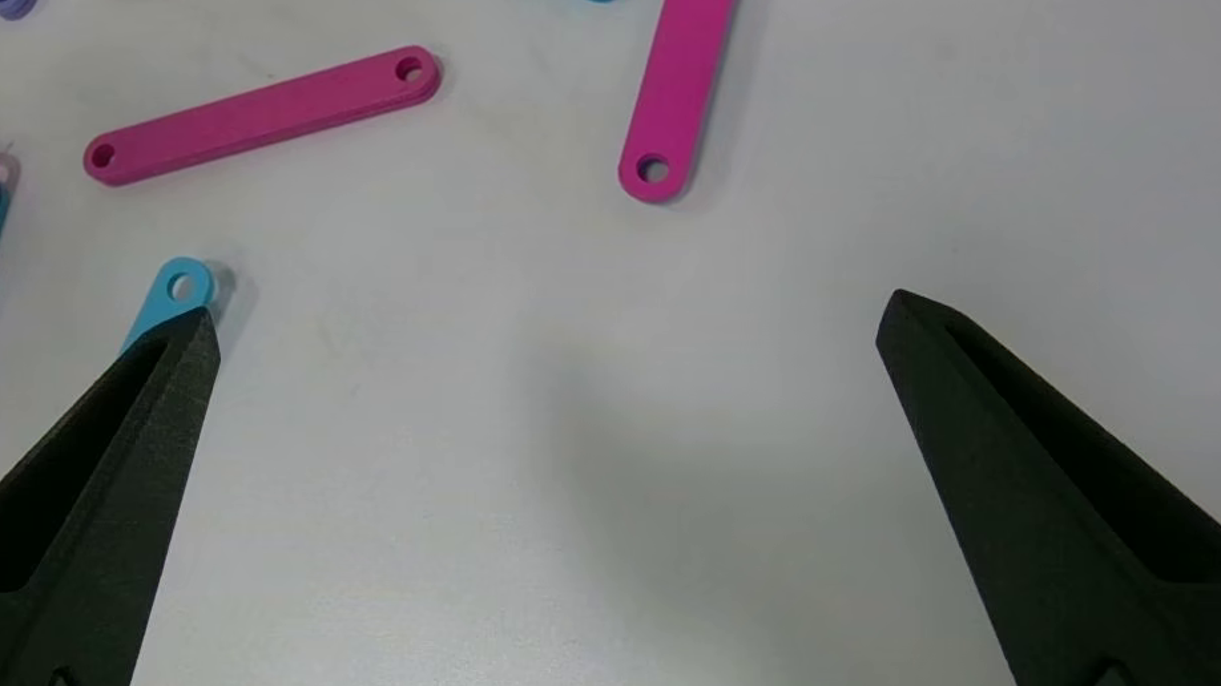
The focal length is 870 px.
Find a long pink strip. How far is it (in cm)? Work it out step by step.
Position in the image: (680, 76)
Endpoints: (658, 24), (723, 42)
Span in pixels = √((723 - 658)² + (42 - 24)²) = 67 px
True span ≈ 2.0 cm
Depth = focal length · true span / span in pixels = 870 · 2.0 / 67 = 26.0 cm
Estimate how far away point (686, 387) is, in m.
0.24
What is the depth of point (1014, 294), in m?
0.23
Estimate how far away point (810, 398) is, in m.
0.24
